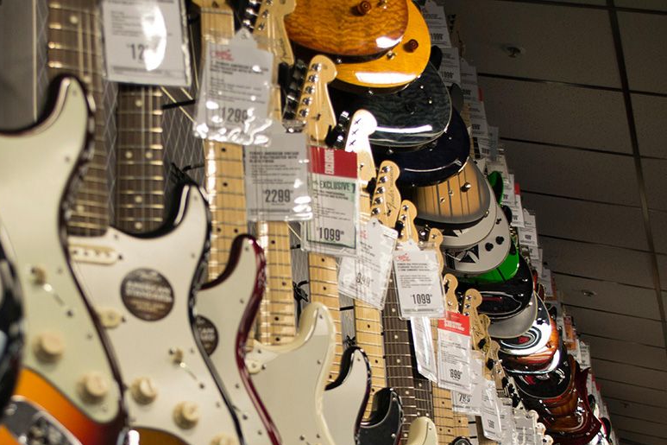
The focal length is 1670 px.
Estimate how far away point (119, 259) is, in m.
1.16
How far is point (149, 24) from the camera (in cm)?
127.7
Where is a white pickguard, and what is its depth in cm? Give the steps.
Location: (42, 243)
Edges: (24, 134), (86, 414)
Span in pixels = √((86 − 24)² + (414 − 134)²) = 287 px
Actual span ≈ 17.4 cm
Depth = focal length × actual span ÷ span in pixels = 1670 × 17.4 ÷ 287 = 101.2 cm
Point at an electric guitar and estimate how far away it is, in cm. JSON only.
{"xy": [47, 392], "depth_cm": 97.5}
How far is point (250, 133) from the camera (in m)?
1.42
